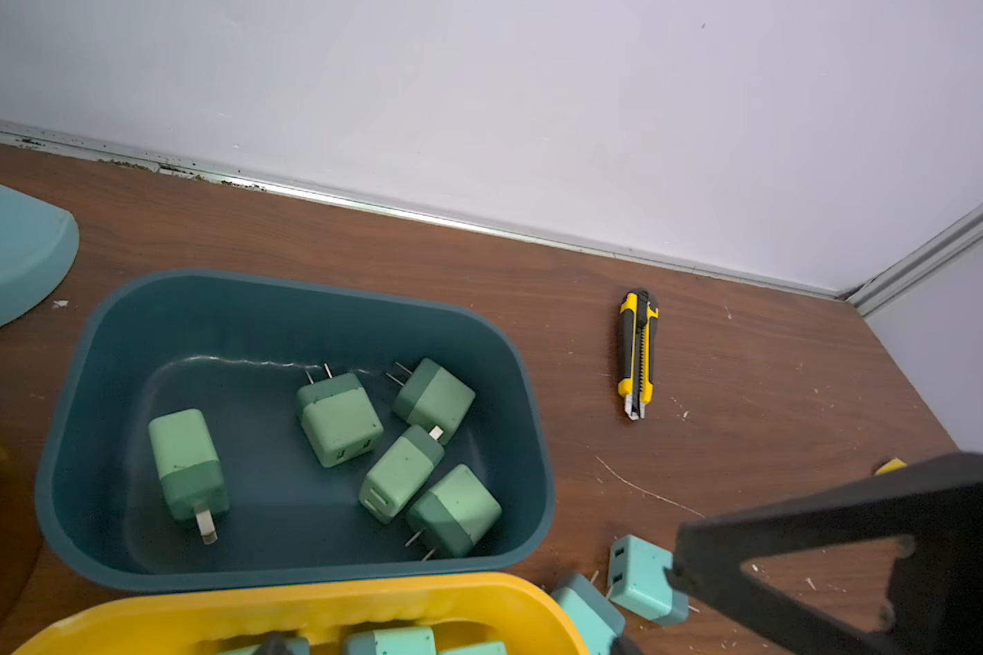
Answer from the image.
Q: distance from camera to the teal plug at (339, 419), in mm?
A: 286 mm.
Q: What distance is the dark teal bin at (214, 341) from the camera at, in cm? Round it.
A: 30 cm.
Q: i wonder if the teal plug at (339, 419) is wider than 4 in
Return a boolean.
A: False
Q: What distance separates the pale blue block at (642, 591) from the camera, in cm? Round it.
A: 30 cm.
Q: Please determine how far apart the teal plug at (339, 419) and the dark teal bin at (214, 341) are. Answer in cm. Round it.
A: 10 cm.
